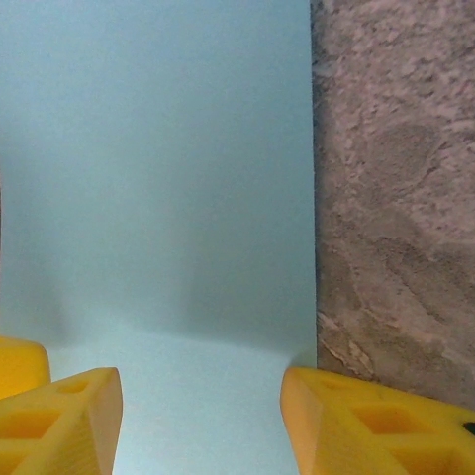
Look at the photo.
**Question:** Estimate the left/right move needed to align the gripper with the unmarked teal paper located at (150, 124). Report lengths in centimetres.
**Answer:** 1.3 left

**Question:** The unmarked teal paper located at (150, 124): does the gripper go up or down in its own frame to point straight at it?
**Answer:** up

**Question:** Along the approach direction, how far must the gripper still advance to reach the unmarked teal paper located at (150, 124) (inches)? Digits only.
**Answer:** 0.9

